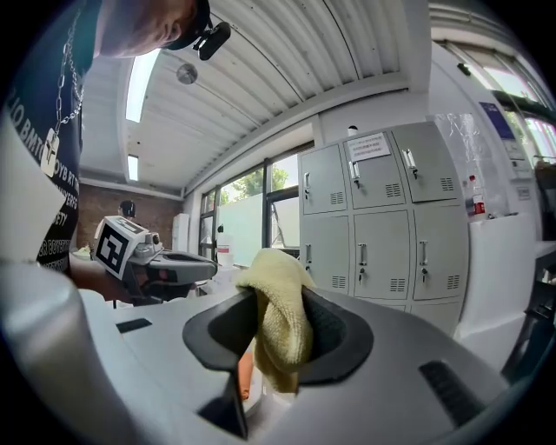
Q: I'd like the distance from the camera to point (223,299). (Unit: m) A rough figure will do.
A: It's about 0.07 metres away.
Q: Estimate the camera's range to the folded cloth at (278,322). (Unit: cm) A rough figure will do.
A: Maybe 8 centimetres.
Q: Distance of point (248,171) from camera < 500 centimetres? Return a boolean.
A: True
